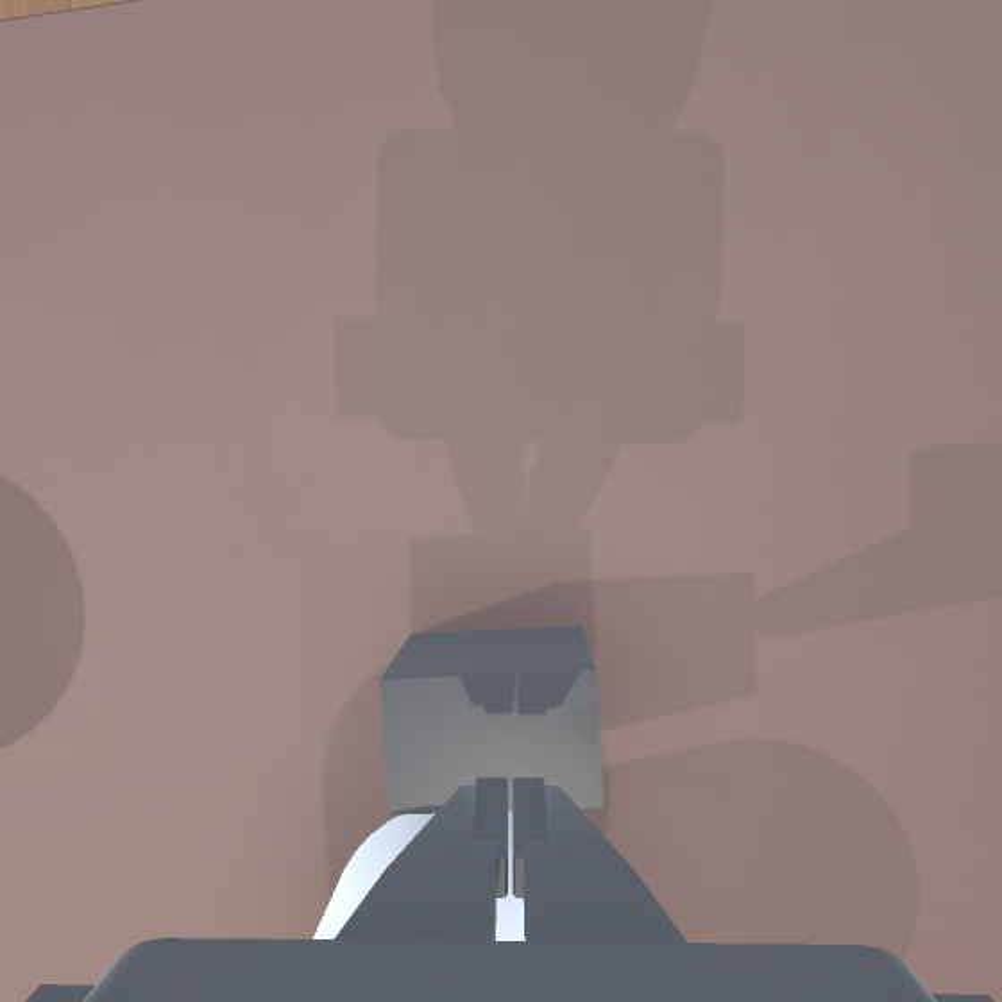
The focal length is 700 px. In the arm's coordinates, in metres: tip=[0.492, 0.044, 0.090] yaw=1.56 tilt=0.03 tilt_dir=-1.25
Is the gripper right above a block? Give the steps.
Block: at (491, 714)
Spot straight below the gripper: (512, 753)
Error right in the picture ≈ -0.006 m
Error up in the picture ≈ 0.009 m
Picture right, in the arm's axes = (cos(yaw), sin(yaw)) = (cos(1.56), sin(1.56)) = (0.011, 1.000)
Picture up, in the arm's axes = (-sin(yaw), cos(yaw)) = (-1.000, 0.011)
Move = error right × picture right + error up × picture up = -0.006 × (0.011, 1.000) + 0.009 × (-1.000, 0.011) = (-0.009, -0.006) m
New position = tip + move = (0.492, 0.044) + (-0.009, -0.006) = (0.483, 0.038) m
Distance to move = √((-0.009)² + (-0.006)²) = 0.011 m
Lined up (within 0.02 m)? 0.011 < 0.02, so yes
